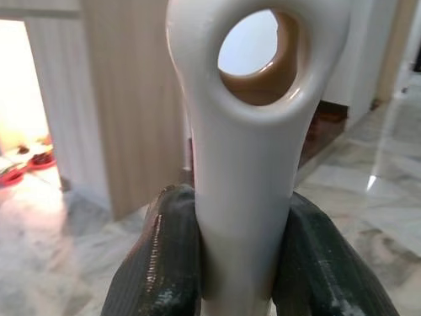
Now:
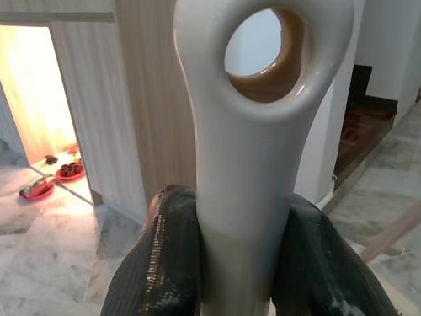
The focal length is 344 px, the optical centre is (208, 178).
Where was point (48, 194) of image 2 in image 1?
[18, 180]
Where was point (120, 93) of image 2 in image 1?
[85, 84]
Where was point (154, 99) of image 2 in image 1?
[116, 90]
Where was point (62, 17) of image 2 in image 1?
[35, 13]
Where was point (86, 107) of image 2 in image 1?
[55, 96]
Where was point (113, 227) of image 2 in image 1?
[78, 209]
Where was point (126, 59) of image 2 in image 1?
[90, 53]
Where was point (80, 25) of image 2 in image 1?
[50, 21]
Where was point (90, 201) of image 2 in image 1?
[59, 187]
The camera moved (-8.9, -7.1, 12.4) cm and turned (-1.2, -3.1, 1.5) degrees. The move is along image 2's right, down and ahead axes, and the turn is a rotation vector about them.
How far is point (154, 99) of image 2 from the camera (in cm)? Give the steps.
Same point in image 1: (116, 90)
Lens distortion: small
Without the rotation = (116, 90) rotated by (1.2, 3.1, -1.5) degrees = (133, 86)
Parallax in x = 133 - 154 = -21 px
Pixels from centre = 133 - 208 = -75 px
Depth = (focal length × move right - pixels from centre × move ahead) / parallax = (344 × (-8.9) - (-75) × 12.4) / (-21) = (-3061.6 - (-930)) / (-21) = -2131.6 / (-21) = 101.5 cm
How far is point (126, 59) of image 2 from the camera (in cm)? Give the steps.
Same point in image 1: (90, 53)
Lens distortion: small
Without the rotation = (90, 53) rotated by (1.2, 3.1, -1.5) degrees = (106, 50)
Parallax in x = 106 - 126 = -20 px
Pixels from centre = 106 - 208 = -102 px
Depth = (focal length × move right - pixels from centre × move ahead) / parallax = (344 × (-8.9) - (-102) × 12.4) / (-20) = (-3061.6 - (-1264.8)) / (-20) = -1796.8 / (-20) = 89.8 cm
